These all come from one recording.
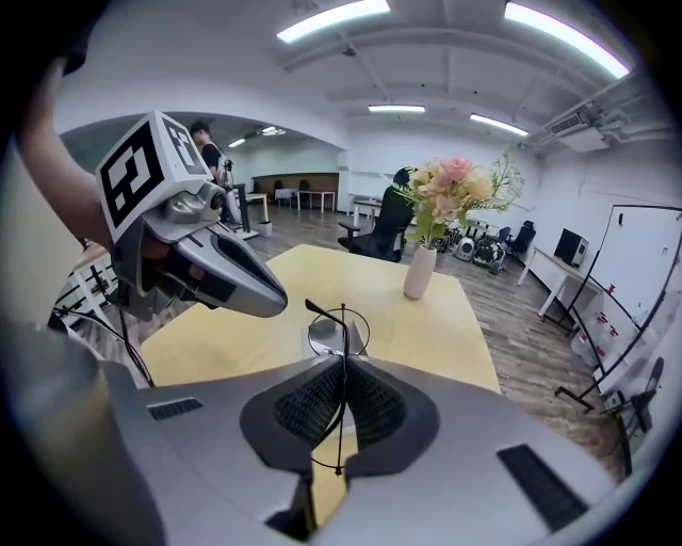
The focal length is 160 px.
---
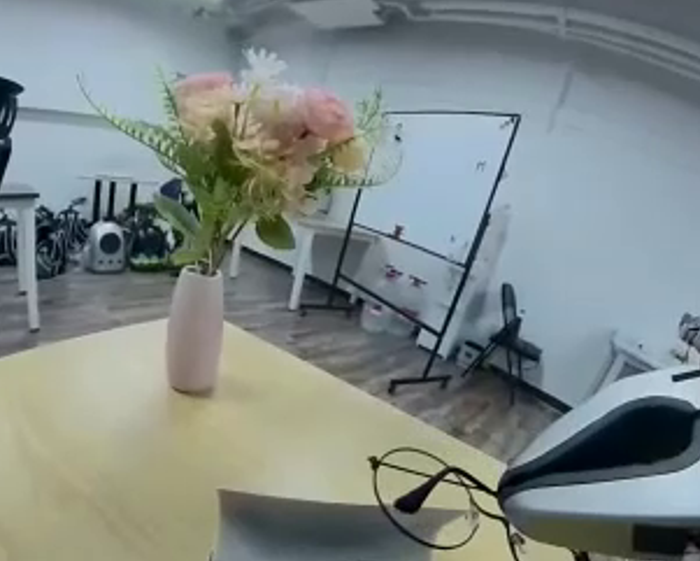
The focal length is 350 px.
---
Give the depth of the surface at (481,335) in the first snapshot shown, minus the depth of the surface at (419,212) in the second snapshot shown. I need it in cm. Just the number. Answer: -236.9
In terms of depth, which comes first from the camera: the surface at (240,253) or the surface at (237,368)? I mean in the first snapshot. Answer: surface at (240,253)
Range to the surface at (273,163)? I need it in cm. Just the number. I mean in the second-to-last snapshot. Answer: 515.2
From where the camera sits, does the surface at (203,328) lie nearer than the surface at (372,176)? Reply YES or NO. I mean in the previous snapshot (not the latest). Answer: YES
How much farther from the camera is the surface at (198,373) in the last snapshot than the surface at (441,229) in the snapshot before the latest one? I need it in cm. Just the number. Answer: 12.3
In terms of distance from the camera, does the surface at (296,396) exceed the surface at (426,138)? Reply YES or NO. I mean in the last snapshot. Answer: NO
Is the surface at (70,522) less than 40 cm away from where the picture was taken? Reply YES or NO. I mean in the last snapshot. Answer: YES
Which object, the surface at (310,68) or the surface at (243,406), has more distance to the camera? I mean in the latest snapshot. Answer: surface at (310,68)
